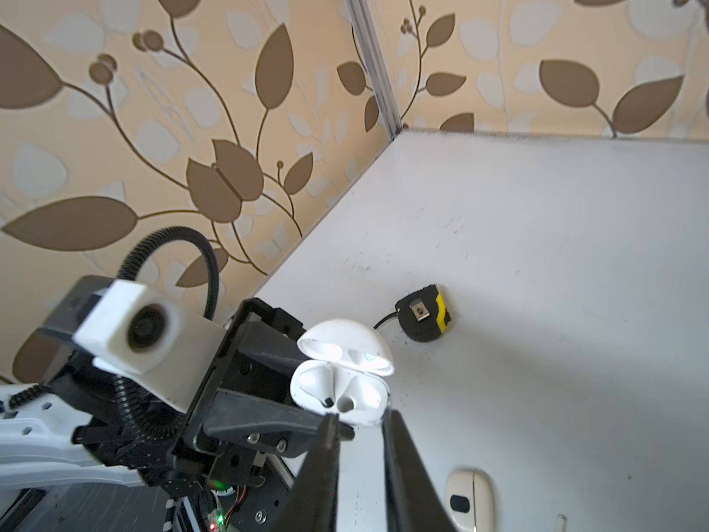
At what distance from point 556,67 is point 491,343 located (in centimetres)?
48.3

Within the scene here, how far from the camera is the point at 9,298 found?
0.454 meters

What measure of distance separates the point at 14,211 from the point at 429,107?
806 mm

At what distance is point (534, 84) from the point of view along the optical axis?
56.3cm

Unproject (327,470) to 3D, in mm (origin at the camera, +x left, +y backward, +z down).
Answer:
(6, -71, 45)

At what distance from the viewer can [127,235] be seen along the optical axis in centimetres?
52.6

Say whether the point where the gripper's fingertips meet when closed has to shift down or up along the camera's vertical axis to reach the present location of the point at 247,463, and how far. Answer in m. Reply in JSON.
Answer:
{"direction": "down", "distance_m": 0.068}

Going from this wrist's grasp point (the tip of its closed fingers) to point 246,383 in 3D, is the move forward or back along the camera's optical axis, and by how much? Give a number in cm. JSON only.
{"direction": "forward", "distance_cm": 9.2}

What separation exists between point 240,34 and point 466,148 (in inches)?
19.82

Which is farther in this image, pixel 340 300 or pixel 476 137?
pixel 476 137

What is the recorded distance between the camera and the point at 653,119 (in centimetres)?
48.3

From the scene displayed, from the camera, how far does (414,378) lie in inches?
16.01

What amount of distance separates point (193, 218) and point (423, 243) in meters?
0.447

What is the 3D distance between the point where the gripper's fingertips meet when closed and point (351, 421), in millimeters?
47

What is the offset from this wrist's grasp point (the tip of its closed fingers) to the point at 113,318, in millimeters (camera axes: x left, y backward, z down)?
(107, -39, -27)

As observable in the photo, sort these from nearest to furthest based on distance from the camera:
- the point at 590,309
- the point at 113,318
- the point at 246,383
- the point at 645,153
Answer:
the point at 113,318
the point at 246,383
the point at 590,309
the point at 645,153

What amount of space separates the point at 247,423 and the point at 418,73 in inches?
30.85

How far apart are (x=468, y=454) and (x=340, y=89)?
2.427ft

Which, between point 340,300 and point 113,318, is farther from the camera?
point 340,300

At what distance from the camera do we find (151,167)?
0.520 m

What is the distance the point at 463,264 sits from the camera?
48.3 centimetres

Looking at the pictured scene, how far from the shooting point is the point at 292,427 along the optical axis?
0.156 m

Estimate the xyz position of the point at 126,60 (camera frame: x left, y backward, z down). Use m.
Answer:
(0.348, -0.458, -0.294)

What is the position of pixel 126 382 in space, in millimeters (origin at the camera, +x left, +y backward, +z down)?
(130, -177, 62)

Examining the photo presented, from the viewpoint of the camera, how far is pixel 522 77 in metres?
0.568

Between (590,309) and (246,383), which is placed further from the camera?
(590,309)

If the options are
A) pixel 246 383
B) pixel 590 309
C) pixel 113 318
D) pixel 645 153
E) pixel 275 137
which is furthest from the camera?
pixel 275 137
